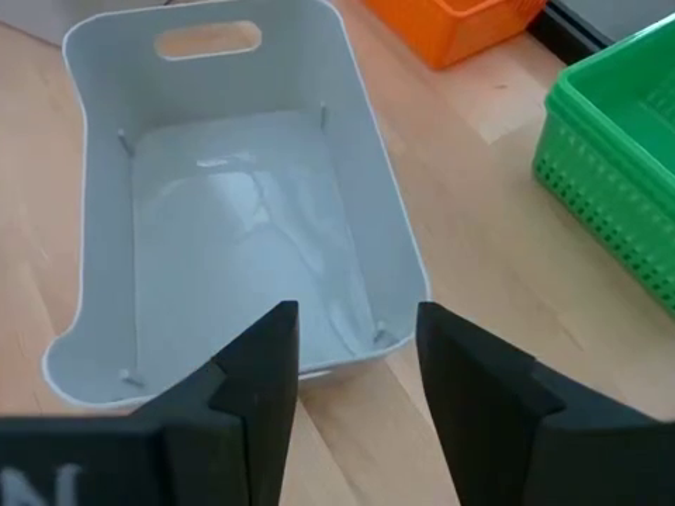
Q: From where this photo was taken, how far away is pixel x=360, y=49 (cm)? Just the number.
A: 33.7
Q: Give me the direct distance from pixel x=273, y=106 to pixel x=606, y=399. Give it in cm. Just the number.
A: 27.1
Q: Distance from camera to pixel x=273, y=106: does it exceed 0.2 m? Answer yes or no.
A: Yes
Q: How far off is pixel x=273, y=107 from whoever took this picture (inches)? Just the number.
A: 11.7
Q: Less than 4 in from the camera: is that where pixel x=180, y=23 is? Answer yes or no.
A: No
